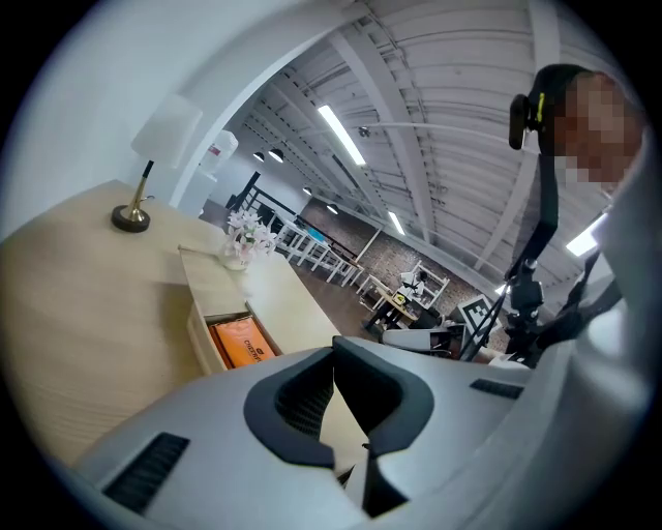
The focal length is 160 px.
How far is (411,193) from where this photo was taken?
2950mm

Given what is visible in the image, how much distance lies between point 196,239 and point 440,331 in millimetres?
751

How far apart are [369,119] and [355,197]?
280.7 centimetres

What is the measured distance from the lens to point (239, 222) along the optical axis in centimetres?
45.4

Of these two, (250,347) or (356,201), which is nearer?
(250,347)

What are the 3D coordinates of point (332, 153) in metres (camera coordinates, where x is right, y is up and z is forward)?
(-0.020, 2.789, 3.496)

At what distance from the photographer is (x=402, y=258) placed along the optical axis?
172.69 inches

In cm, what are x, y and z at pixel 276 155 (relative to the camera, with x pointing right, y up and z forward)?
(-158.3, 301.1, 372.5)

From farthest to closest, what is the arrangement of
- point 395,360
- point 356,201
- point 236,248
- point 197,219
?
point 356,201 > point 197,219 > point 236,248 > point 395,360

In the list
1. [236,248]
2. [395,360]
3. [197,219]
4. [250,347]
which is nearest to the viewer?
[395,360]

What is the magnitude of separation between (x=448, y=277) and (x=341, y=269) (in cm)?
303.2

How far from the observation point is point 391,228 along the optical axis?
15.178ft

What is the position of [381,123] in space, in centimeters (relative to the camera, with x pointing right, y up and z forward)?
(62.7, 183.5, 159.7)

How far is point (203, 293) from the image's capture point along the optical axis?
9.55 inches

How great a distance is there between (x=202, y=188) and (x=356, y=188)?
13.740 feet

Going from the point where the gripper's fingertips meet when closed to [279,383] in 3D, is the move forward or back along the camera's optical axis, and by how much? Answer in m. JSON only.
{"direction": "back", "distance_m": 0.052}

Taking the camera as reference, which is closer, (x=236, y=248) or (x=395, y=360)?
(x=395, y=360)

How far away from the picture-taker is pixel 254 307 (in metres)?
0.419

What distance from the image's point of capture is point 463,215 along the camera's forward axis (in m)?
2.547

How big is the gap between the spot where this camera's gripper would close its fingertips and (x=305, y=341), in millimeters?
389

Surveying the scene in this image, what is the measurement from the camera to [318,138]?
10.439ft

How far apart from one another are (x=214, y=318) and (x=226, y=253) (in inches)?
10.85

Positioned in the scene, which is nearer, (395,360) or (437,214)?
(395,360)

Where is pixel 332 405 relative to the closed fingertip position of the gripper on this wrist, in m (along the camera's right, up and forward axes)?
(-0.010, -0.287, 0.188)

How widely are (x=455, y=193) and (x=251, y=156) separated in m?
5.501

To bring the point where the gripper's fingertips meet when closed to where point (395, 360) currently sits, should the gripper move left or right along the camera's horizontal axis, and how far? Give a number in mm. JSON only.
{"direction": "right", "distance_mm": 24}

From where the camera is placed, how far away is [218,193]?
148.06 inches
